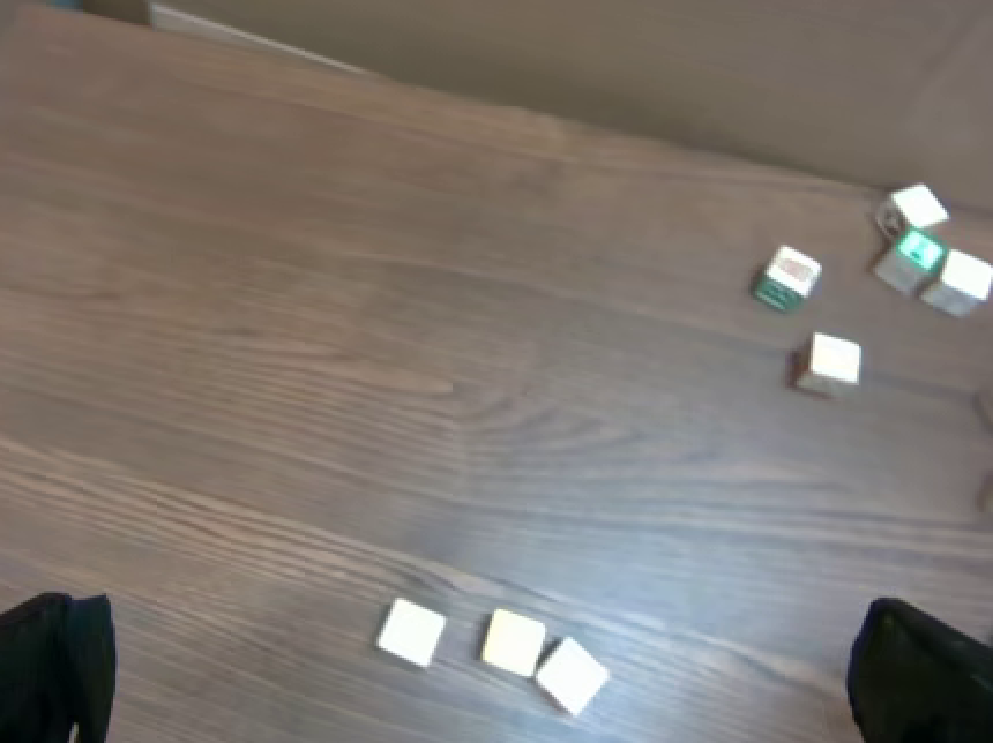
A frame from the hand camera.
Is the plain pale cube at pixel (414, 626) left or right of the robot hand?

left

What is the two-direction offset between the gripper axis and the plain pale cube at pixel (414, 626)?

23 mm to the left, 248 mm down

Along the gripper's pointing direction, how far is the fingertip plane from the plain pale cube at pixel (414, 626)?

254 mm

